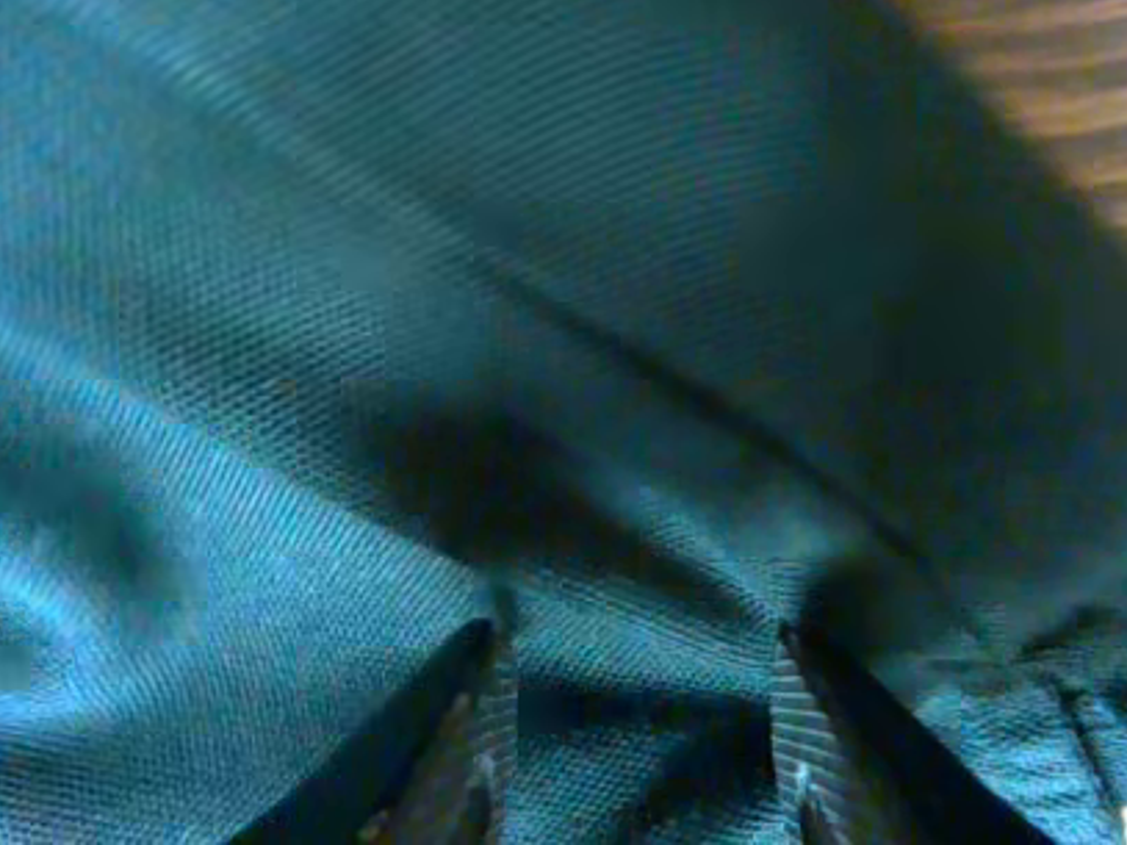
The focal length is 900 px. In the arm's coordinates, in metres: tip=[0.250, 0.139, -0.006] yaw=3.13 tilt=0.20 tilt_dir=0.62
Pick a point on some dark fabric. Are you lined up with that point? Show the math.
Dark fabric: pixel (413, 245)
Going straight down, the gripper lands at: (648, 638)
Gap right in the image ~ -0.022 m
Gap up in the image ~ 0.045 m
Image right, in the arm's axes = (cos(yaw), sin(yaw)) = (cos(3.13), sin(3.13)) = (-1.000, 0.012)
Image up, in the arm's axes = (-sin(yaw), cos(yaw)) = (-0.012, -1.000)
Move = gap right * image right + gap up * image up = -0.022 * (-1.000, 0.012) + 0.045 * (-0.012, -1.000) = (0.021, -0.045) m
New position = tip + move = (0.250, 0.139) + (0.021, -0.045) = (0.271, 0.094) m
Length of the move = sqrt(0.021**2 + (-0.045)**2) = 0.050 m
Lined up (within 0.02 m)? 0.050 >= 0.02, so no
